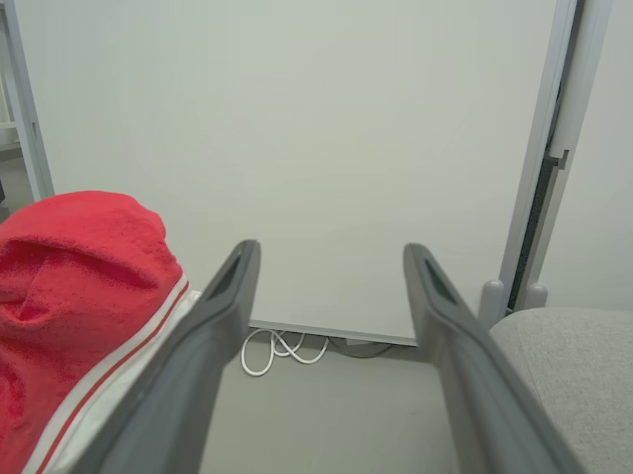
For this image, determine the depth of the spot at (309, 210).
The spot at (309, 210) has a depth from the camera of 72.1cm.

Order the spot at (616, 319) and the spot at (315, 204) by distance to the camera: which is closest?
In the comparison between the spot at (616, 319) and the spot at (315, 204), the closer to the camera is the spot at (616, 319).

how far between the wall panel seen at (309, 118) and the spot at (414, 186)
Going straight from the wall panel seen at (309, 118) to the spot at (414, 186) covers 22.9cm.

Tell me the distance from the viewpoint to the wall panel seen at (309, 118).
The wall panel seen at (309, 118) is at a depth of 65.2cm.

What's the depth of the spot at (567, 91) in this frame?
Along the camera's viewing axis, the spot at (567, 91) is 55.8cm out.

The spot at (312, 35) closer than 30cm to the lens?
no

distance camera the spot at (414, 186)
The distance from the camera to the spot at (414, 186) is 66.3cm.

